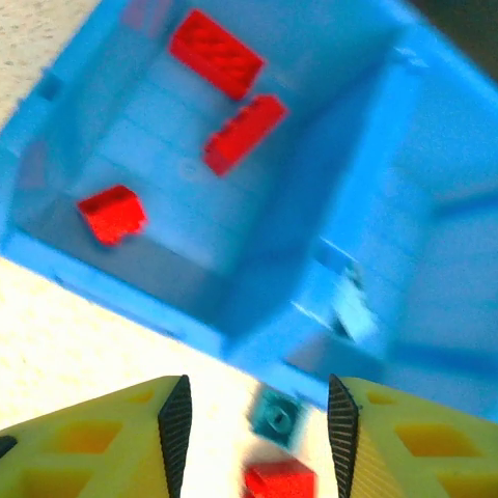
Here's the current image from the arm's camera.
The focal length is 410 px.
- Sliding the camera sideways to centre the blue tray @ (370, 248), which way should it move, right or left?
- right
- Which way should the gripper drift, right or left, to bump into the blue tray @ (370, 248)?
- right
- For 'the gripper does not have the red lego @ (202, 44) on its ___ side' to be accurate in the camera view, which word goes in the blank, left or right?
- right
